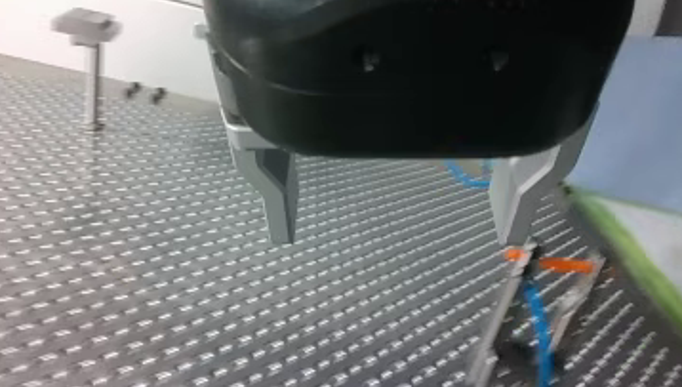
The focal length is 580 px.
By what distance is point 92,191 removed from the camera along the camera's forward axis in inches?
18.75

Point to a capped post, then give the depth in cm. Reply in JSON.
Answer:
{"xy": [92, 58], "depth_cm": 53.9}

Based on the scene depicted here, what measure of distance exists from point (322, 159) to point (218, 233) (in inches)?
8.63

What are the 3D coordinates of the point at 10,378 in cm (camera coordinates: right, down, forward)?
(-16.6, 9.3, 29.6)

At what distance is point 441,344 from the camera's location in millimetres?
400

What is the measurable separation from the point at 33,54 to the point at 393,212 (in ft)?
1.930

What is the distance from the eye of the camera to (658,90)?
3.238 feet

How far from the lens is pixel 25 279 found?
36.5cm

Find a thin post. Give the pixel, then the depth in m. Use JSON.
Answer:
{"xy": [94, 84], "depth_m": 0.564}

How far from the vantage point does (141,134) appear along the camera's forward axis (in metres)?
0.600

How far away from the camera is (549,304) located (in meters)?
0.485

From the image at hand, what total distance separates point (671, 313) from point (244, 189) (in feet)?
1.332

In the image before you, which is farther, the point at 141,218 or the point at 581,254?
the point at 581,254

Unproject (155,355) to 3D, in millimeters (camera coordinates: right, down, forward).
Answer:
(-105, 92, 332)

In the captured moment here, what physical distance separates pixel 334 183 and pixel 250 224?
0.139 meters

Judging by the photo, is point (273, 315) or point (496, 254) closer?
point (273, 315)

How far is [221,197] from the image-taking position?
519mm

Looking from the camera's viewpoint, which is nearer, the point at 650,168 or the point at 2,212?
the point at 2,212

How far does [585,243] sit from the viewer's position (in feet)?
2.029
